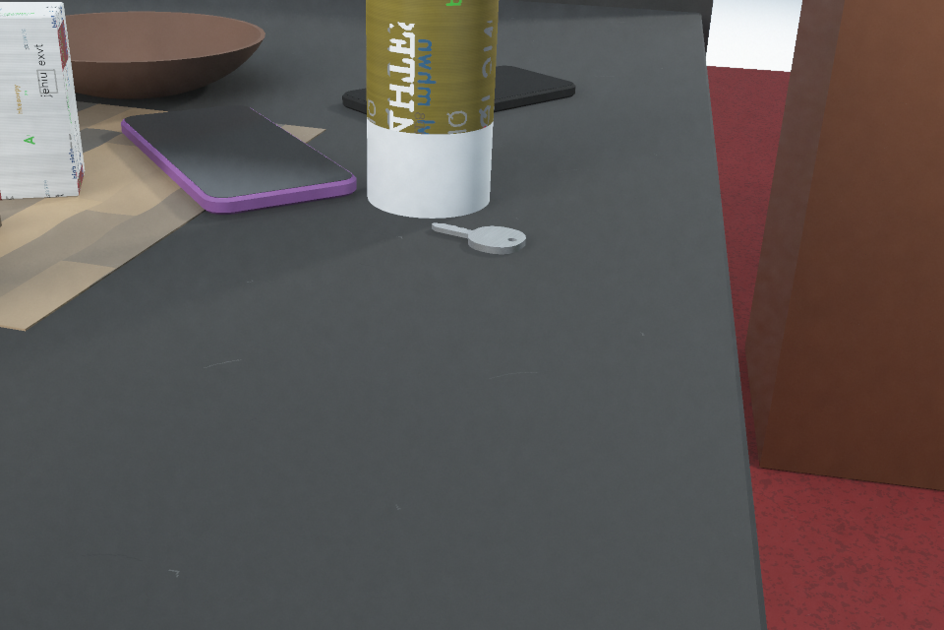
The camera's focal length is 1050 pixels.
The phone near (236, 159) or the spot at pixel (632, 6): which one is farther away from the camera?

The spot at pixel (632, 6).

hey which is further back, the bowl near (155, 44) or the key near (487, 237)

The bowl.

Give me the depth of the spot at pixel (859, 512). Report lengths in centimeters. A rough figure will do.

172 cm.

